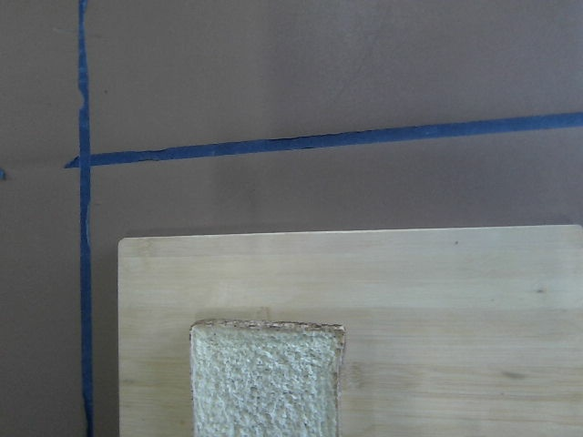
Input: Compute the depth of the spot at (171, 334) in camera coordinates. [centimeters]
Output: Approx. 32.2 centimeters
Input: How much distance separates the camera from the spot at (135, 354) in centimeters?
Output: Approx. 32.6 centimeters
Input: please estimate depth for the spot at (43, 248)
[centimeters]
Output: Approx. 36.1 centimeters
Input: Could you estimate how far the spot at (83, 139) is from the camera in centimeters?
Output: Approx. 36.1 centimeters
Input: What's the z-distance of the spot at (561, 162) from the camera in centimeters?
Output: Approx. 29.7 centimeters
